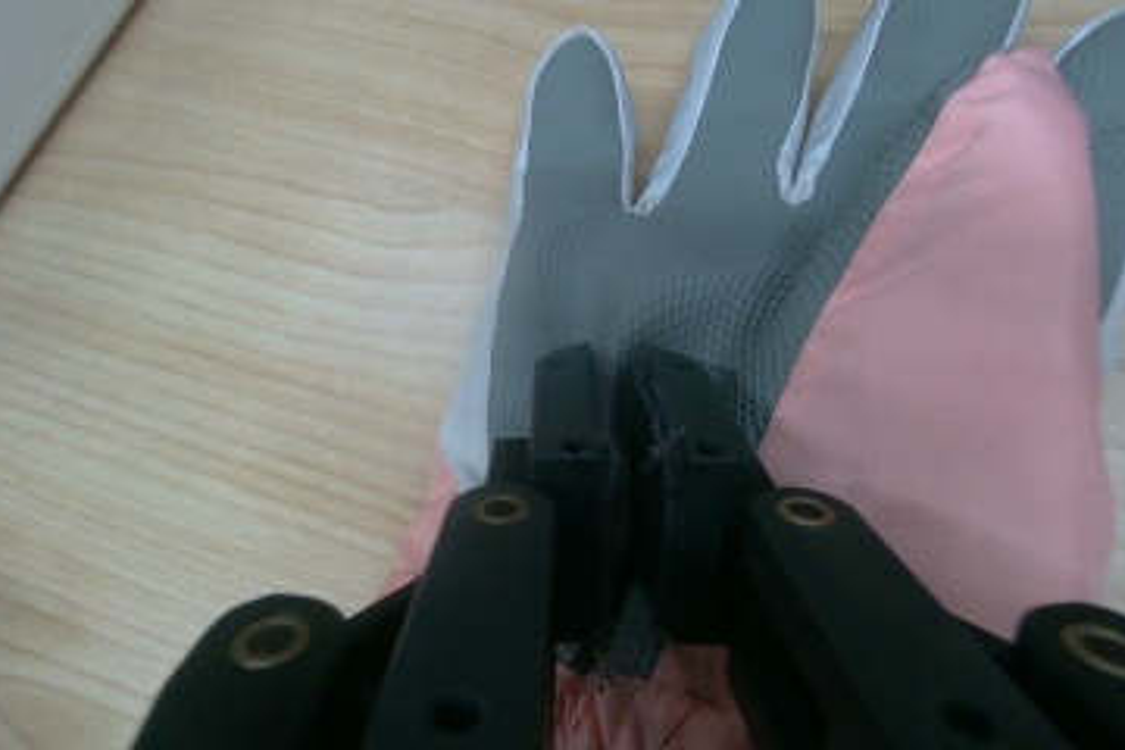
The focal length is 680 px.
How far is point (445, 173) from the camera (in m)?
0.17
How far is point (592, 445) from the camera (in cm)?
7.8
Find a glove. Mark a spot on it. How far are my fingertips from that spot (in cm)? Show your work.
Where the fingertips would meet: pixel (599, 414), depth ~ 11.2 cm
Glove: pixel (895, 260), depth ~ 9.9 cm
Forward = object depth - fingertip depth = 9.9 - 11.2 = -1.3 cm
Right of the fingertips ~ 4.2 cm
Down from the fingertips ~ -2.3 cm
Distance = sqrt(forward**2 + right**2 + down**2) = sqrt((-1.3)**2 + 4.2**2 + (-2.3)**2) = 5.0 cm
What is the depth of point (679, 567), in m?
0.08
